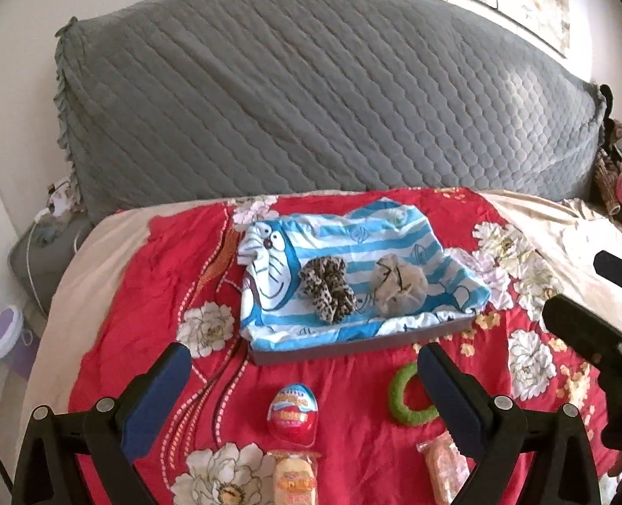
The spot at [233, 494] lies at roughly 0.189 meters from the camera.
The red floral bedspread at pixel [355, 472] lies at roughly 0.211 meters from the camera.
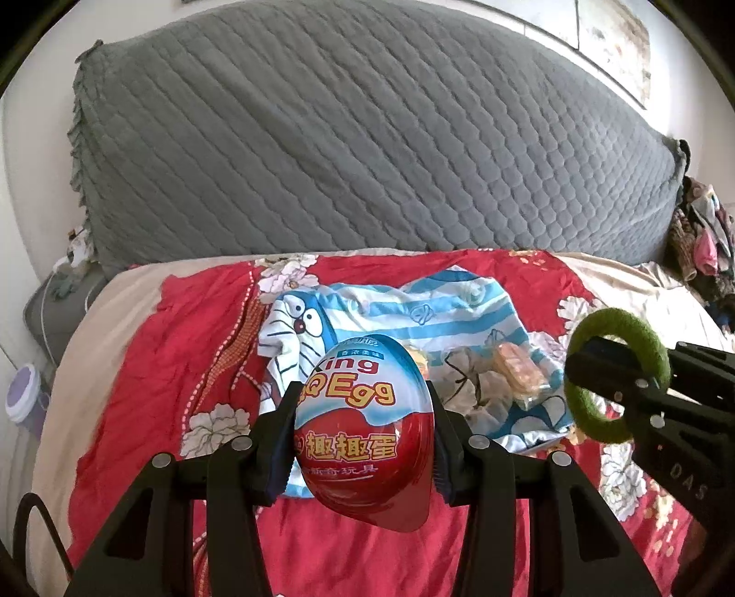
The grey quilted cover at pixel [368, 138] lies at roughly 0.448 meters from the camera.
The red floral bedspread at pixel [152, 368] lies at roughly 0.286 meters from the camera.
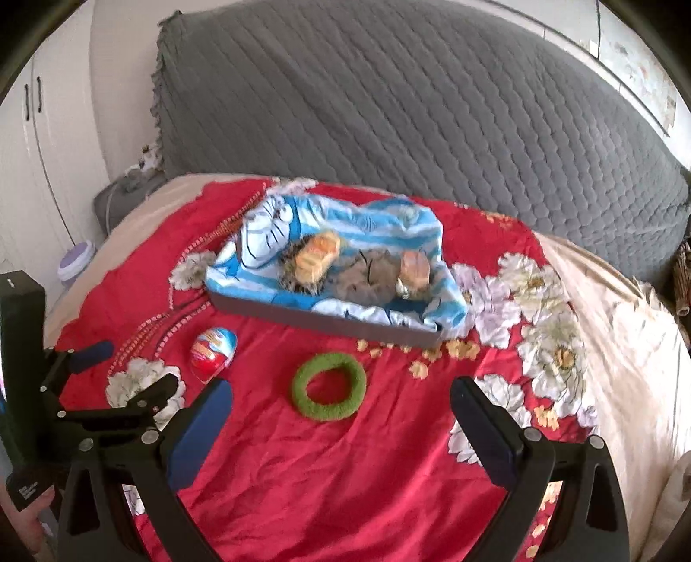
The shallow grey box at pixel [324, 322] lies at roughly 0.309 meters from the camera.
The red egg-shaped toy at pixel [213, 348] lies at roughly 0.265 meters from the camera.
